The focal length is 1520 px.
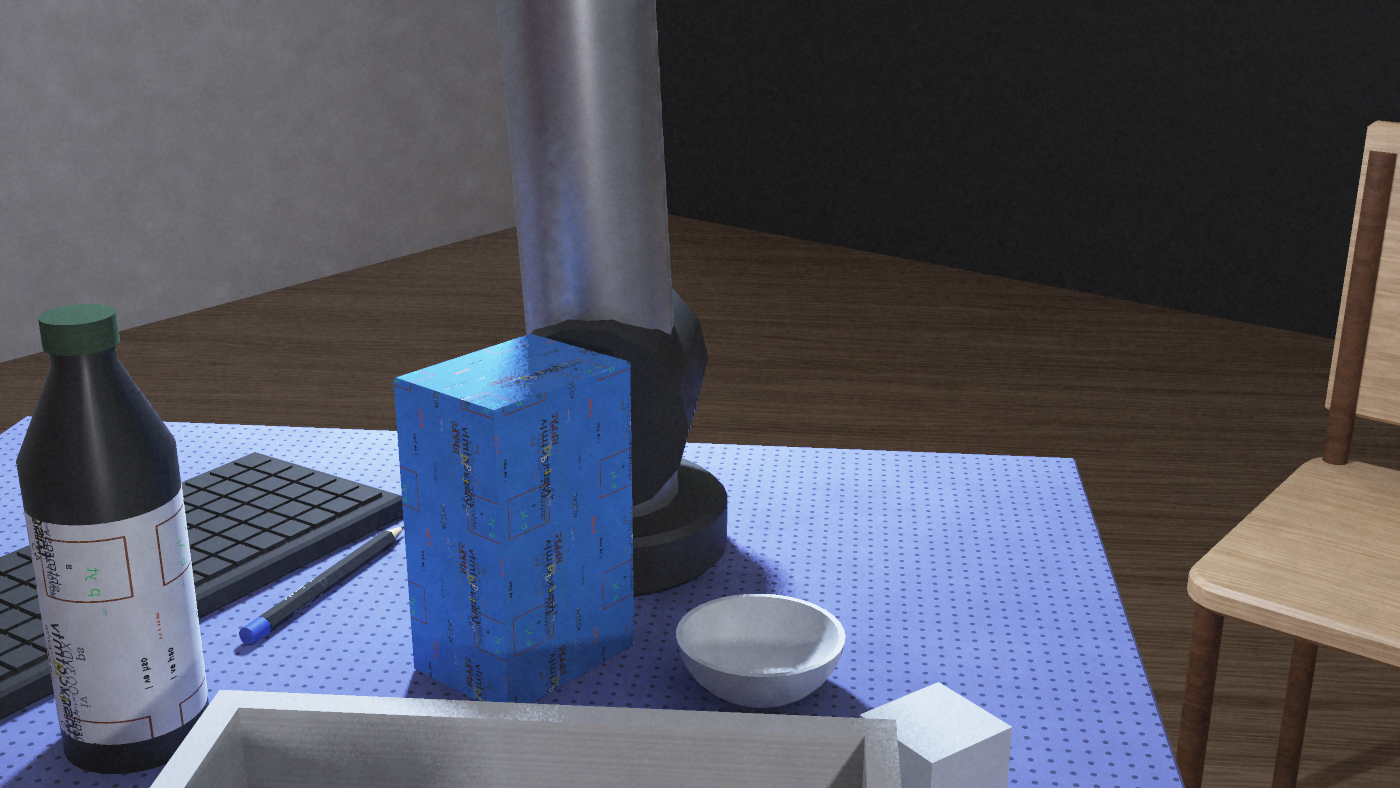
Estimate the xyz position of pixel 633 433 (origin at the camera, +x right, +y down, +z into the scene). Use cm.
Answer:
(-3.5, 2.1, 79.0)

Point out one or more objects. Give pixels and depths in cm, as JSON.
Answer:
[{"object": "pencil", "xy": [317, 587], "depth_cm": 81.2}, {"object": "bowl", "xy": [760, 648], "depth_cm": 75.4}]

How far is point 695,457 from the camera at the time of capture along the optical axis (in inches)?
39.53

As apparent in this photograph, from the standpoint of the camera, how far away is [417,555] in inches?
28.32

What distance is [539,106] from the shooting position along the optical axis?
75.6 cm

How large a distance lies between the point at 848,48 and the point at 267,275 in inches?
67.94

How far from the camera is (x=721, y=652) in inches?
29.44

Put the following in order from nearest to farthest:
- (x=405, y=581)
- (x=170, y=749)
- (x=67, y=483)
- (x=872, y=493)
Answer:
1. (x=67, y=483)
2. (x=170, y=749)
3. (x=405, y=581)
4. (x=872, y=493)

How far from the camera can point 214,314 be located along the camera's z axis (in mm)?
3849

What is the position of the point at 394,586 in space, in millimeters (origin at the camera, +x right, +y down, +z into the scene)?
(-167, 105, 830)

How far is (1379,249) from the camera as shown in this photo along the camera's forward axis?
166.0 cm

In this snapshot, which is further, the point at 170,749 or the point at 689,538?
the point at 689,538

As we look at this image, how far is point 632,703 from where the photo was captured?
0.718 metres

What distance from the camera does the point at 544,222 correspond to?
0.778 m

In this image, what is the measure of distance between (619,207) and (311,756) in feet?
1.055

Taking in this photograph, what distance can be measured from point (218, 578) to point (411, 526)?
156mm

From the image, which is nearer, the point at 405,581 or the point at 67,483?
the point at 67,483

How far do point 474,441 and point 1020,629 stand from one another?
1.009 feet
